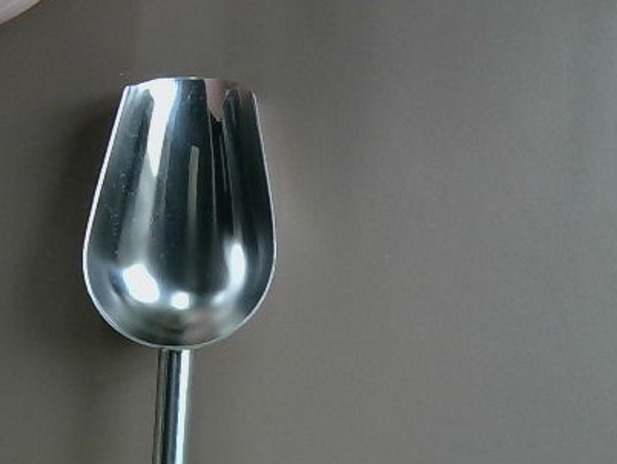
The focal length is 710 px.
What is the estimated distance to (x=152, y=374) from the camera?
0.393 metres

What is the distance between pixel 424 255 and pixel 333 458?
0.124 meters

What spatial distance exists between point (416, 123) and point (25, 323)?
246mm

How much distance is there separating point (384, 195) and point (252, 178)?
76mm

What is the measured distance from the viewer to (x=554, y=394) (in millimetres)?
392

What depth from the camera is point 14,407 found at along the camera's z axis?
1.290ft

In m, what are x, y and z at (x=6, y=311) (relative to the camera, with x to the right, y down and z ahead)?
(-0.172, 0.045, 0.394)

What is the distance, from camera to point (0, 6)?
314mm

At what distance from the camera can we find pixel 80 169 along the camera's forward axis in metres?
0.394

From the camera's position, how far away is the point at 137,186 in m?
0.370

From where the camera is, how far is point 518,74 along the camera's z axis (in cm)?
39.4

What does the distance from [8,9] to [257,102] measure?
0.435 ft

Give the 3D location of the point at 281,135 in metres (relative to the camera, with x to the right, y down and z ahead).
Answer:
(-0.015, -0.052, 0.394)

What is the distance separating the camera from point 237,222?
37.2cm

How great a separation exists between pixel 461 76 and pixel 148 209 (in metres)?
0.182

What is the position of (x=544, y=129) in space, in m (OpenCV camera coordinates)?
(0.126, -0.054, 0.393)

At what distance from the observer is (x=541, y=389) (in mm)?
392

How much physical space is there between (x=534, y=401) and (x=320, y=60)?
8.69 inches
